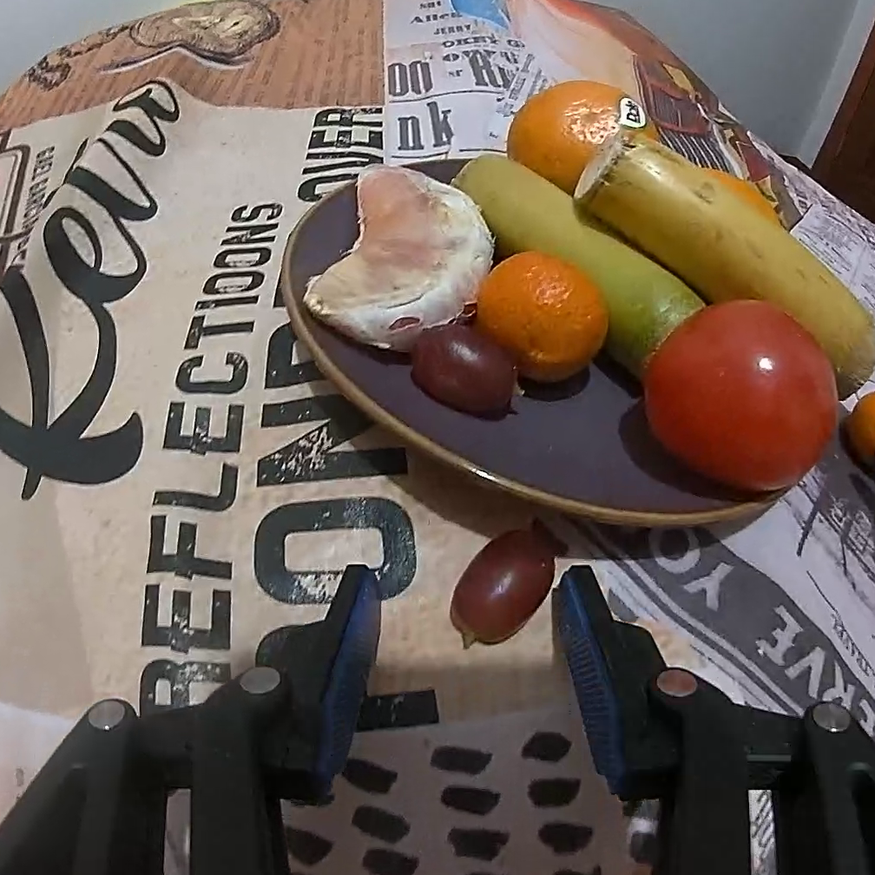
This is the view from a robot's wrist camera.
A lid slides in horizontally and hides the tangerine seen at (x=536, y=302) only after hiding the red tomato seen at (x=739, y=384). From which side of the image does it enter: right or left?
right

Moving the tangerine seen at (x=536, y=302) only sideways to close the gap with the red tomato seen at (x=739, y=384), does it go left or right?
right

